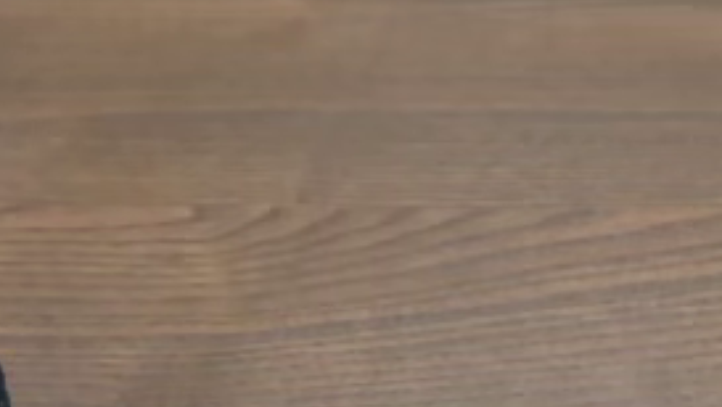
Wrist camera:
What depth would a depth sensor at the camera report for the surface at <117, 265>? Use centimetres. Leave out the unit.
37.9
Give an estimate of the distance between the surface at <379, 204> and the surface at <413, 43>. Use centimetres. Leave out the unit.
17.3
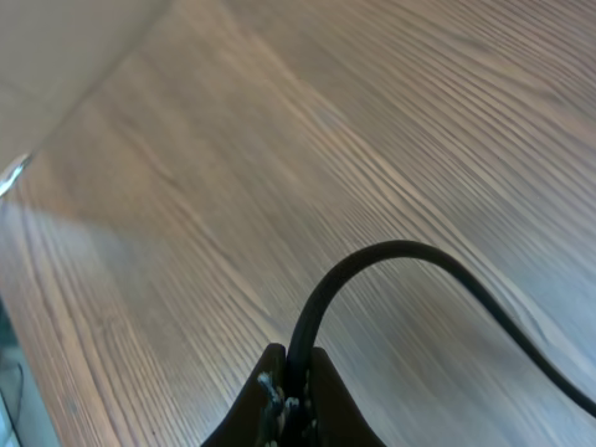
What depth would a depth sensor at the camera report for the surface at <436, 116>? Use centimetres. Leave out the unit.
33.7
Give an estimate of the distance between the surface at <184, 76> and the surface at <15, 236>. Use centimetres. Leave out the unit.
28.8
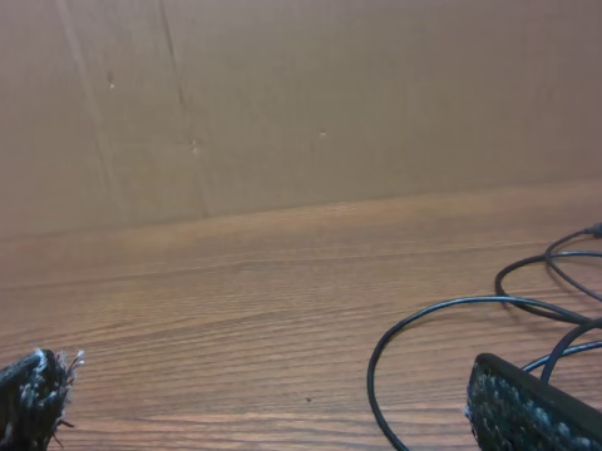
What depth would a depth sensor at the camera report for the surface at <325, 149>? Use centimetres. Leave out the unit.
60.4
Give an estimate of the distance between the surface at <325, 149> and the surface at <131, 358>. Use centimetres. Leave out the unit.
38.6
